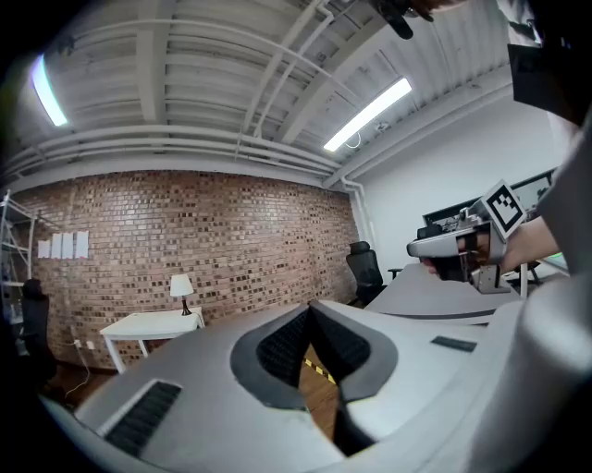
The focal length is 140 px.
the point at column 189, row 243 depth value (m):
1.20
farther object (the point at column 368, row 128 | the point at column 336, row 209):
point at column 336, row 209
depth at the point at column 257, row 108 (m):
1.25
